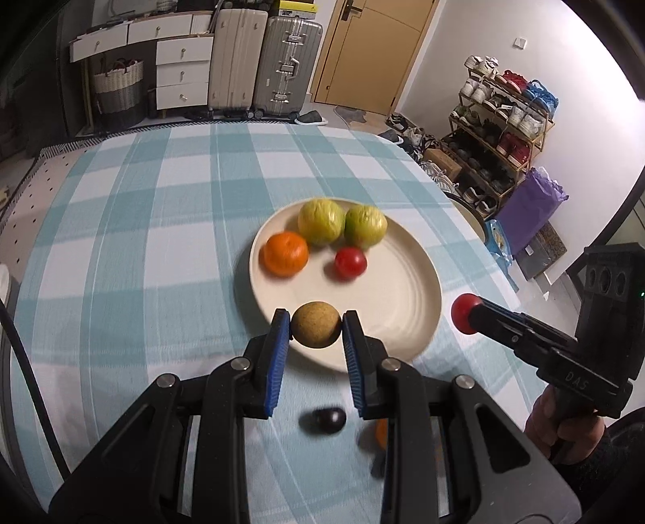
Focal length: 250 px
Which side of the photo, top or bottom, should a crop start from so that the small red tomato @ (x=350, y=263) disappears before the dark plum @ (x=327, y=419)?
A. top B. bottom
A

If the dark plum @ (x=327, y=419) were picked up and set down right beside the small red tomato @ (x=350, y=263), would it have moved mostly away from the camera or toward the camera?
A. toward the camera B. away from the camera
B

